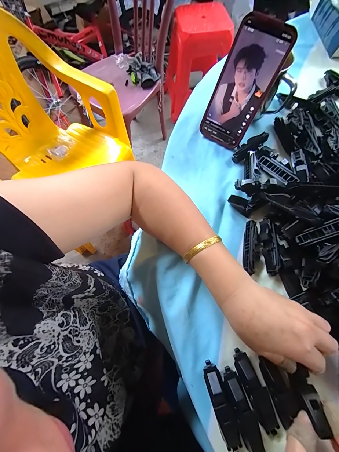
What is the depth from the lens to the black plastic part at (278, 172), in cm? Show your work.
Edges: (261, 155), (298, 181)
True size across the line of sight ≈ 7.1 cm
Apparent size = √((298 - 261)² + (181 - 155)²) = 45 px
Focal length ≈ 210 px
Depth = focal length × true size / apparent size = 210 × 7.1 / 45 = 33.1 cm
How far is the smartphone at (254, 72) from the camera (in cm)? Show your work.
Edges: (275, 18), (213, 142)
True size across the line of sight ≈ 21.2 cm
Apparent size = √((275 - 213)² + (142 - 18)²) = 139 px
Depth = focal length × true size / apparent size = 210 × 21.2 / 139 = 32.0 cm
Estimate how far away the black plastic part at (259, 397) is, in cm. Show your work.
Edges: (236, 348), (276, 433)
True size across the line of sight ≈ 10.6 cm
Apparent size = √((276 - 236)² + (433 - 348)²) = 94 px
Depth = focal length × true size / apparent size = 210 × 10.6 / 94 = 23.7 cm
